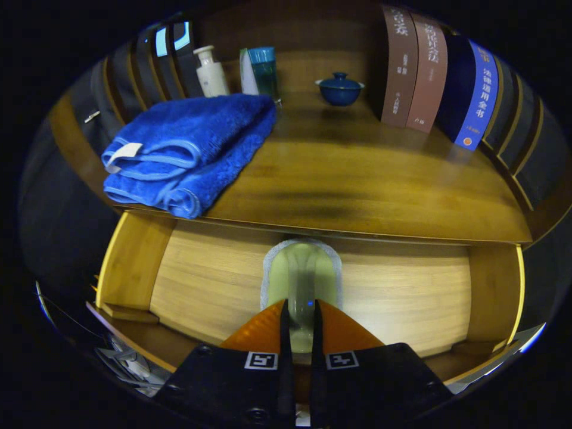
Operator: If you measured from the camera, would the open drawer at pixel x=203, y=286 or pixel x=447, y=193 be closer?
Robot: pixel x=447, y=193
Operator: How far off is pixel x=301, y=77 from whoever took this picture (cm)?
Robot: approx. 28.8 cm
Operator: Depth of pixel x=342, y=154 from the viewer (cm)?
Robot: approx. 18.6 cm
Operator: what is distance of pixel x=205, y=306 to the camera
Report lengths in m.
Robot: approx. 0.206 m
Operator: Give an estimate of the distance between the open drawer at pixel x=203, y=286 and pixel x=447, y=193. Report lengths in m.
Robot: approx. 0.306 m
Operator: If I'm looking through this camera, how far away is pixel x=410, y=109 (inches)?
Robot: approx. 7.1 in
